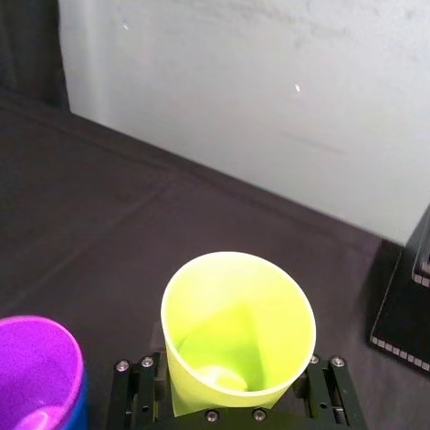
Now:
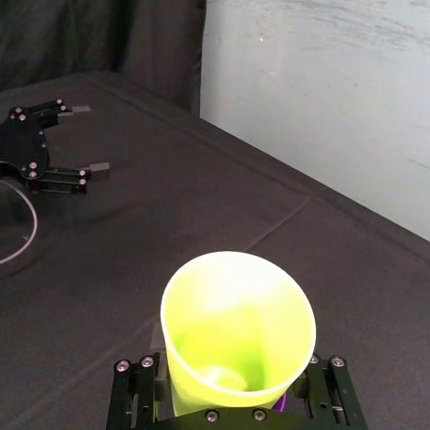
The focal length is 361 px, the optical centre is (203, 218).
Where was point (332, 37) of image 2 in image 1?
[192, 18]
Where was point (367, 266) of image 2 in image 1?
[233, 231]
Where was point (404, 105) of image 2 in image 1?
[267, 79]
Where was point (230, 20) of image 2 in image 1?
[92, 9]
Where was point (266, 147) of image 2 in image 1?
[150, 140]
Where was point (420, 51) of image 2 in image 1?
[271, 25]
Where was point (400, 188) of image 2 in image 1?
[278, 162]
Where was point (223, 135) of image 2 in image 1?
[84, 122]
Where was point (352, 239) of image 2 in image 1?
[218, 208]
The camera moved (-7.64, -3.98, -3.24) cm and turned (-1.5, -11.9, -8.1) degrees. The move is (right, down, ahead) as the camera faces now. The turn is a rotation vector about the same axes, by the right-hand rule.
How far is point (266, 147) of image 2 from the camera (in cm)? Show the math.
Match in image 1: (150, 140)
Lens distortion: small
Corrected for the turn = (150, 140) rotated by (1.5, 11.9, 8.1) degrees = (237, 129)
Disparity in x = 237 − 266 = -29 px
Pixels from centre = 237 − 203 = 34 px
Depth = (focal length × move right − pixels from centre × move ahead) ÷ disparity = (361 × (-7.64) − 34 × (-3.24)) ÷ (-29) = (-2758.04 − (-110.16)) ÷ (-29) = -2647.88 ÷ (-29) = 91.3 cm
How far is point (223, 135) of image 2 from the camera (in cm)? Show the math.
Match in image 1: (84, 122)
Lens distortion: small
Corrected for the turn = (84, 122) rotated by (1.5, 11.9, 8.1) degrees = (177, 106)
Disparity in x = 177 − 223 = -46 px
Pixels from centre = 177 − 203 = -26 px
Depth = (focal length × move right − pixels from centre × move ahead) ÷ disparity = (361 × (-7.64) − (-26) × (-3.24)) ÷ (-46) = (-2758.04 − 84.24) ÷ (-46) = -2842.28 ÷ (-46) = 61.8 cm
